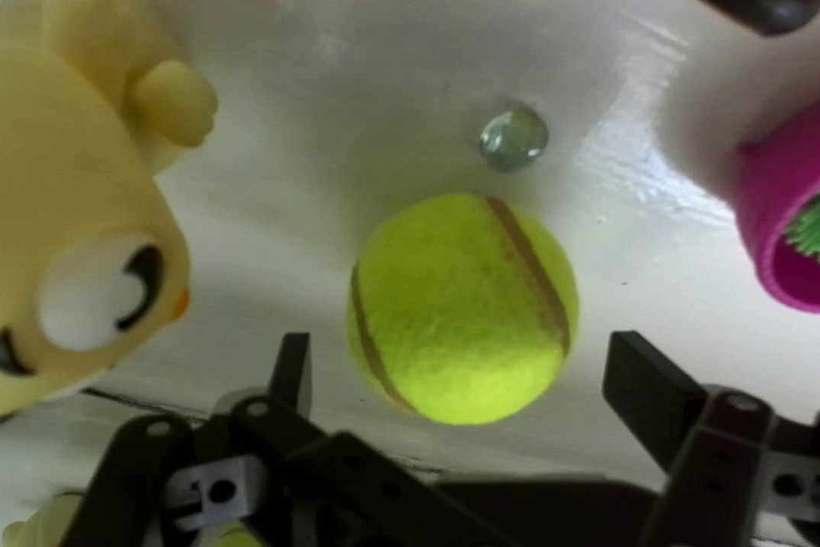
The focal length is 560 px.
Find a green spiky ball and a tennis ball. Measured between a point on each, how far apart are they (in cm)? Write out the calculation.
Green spiky ball: at (814, 226), depth ≈ 14.0 cm
Tennis ball: at (463, 305), depth ≈ 12.7 cm
Offset across the image ≈ 9.3 cm
Depth offset = 14.0 - 12.7 = 1.3 cm
Total distance = √(offset across the image² + depth offset²) = √(9.3² + 1.3²) = 9.4 cm
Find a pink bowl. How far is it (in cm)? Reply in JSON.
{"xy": [794, 162], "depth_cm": 13.5}
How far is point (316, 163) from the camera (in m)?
0.166
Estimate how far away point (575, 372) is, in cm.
23.2
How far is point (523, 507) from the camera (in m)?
0.089
